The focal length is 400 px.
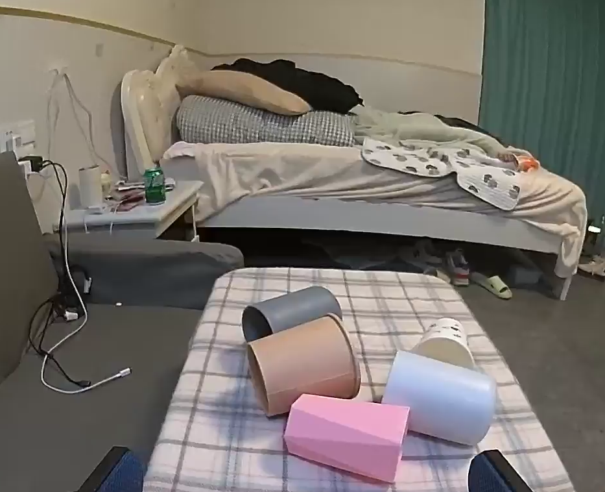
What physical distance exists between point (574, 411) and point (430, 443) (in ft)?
3.575

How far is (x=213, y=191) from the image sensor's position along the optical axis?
5.406 feet

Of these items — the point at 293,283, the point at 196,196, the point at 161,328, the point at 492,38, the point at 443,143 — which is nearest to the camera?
the point at 293,283

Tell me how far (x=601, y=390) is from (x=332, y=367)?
1385 mm

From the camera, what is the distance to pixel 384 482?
28.7 cm

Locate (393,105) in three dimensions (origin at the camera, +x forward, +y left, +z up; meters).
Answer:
(2.976, -0.701, 1.136)

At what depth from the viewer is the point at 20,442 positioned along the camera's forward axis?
505 millimetres

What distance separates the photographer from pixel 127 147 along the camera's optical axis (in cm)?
161.5

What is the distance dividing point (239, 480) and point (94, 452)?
38.3cm

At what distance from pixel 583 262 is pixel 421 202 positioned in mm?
1506

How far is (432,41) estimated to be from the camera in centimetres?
276.6

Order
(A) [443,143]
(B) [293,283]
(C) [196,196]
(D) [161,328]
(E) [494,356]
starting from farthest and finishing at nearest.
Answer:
(A) [443,143] > (C) [196,196] > (D) [161,328] > (B) [293,283] > (E) [494,356]

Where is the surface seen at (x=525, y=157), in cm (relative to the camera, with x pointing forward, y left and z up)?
(181.0, -112.9, 51.6)

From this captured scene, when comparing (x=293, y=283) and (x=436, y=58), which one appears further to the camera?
(x=436, y=58)

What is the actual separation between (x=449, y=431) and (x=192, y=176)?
153.2 cm

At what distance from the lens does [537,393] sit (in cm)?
111.0

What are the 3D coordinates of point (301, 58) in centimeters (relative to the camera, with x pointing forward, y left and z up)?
(288.0, 1.1, 148.2)

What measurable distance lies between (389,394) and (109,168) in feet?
5.034

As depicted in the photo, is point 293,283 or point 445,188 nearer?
point 293,283

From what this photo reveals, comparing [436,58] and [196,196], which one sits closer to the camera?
[196,196]

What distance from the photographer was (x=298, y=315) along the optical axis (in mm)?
431

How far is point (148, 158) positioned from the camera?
1.621 metres

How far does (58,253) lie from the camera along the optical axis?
92.4 cm
